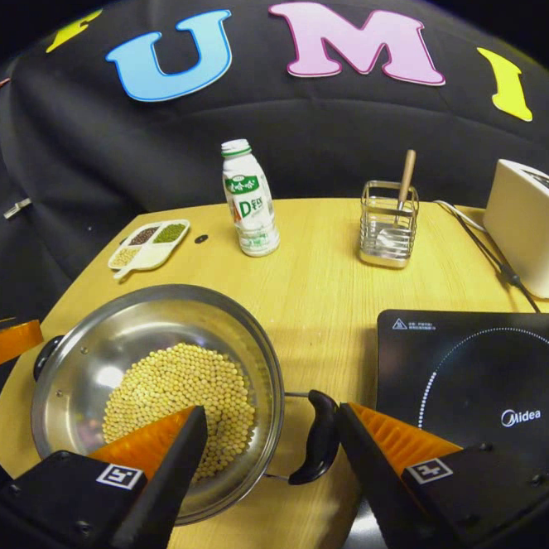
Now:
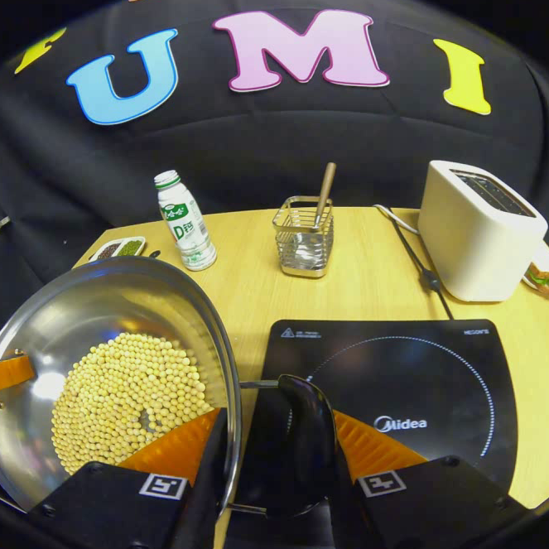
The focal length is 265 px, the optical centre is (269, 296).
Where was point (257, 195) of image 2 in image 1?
[312, 184]
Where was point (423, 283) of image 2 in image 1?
[502, 278]
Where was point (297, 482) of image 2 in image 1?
on the gripper
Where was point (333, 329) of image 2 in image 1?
[443, 321]
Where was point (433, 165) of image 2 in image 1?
[503, 163]
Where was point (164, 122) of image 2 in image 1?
[214, 102]
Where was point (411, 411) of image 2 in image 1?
[523, 403]
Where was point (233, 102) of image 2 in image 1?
[291, 87]
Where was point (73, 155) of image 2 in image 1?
[108, 133]
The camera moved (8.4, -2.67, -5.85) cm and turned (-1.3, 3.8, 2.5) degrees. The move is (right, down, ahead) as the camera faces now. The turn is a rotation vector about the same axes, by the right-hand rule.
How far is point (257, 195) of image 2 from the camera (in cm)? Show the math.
Match in image 1: (312, 184)
Lens distortion: too large to triangulate
Estimated depth ≈ 68.2 cm
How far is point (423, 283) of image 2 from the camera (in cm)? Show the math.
Match in image 1: (502, 278)
Lens distortion: too large to triangulate
Estimated depth ≈ 36.3 cm
